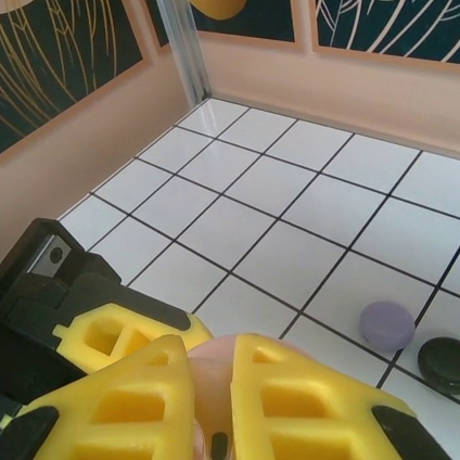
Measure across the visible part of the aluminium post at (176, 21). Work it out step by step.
True size ≈ 5.3 cm
Endpoints: (164, 25), (192, 16)
Apparent size = √((192 − 164)² + (25 − 16)²) = 29 px
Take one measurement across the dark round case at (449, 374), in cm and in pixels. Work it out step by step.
True size ≈ 4.9 cm
Endpoints: (449, 336), (449, 395)
Apparent size = 395 − 336 = 59 px
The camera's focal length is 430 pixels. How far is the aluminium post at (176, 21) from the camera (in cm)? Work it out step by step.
Distance = focal length × true size / apparent size = 430 × 5.3 / 29 = 78.6 cm
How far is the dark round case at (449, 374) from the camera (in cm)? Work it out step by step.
Distance = focal length × true size / apparent size = 430 × 4.9 / 59 = 35.7 cm
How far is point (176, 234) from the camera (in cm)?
58.6
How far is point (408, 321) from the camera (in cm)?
40.0
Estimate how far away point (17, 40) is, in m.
0.613
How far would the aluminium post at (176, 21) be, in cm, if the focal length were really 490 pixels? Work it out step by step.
Distance = focal length × true size / apparent size = 490 × 5.3 / 29 = 89.6 cm
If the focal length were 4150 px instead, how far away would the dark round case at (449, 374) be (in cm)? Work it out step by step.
Distance = focal length × true size / apparent size = 4150 × 4.9 / 59 = 344.7 cm
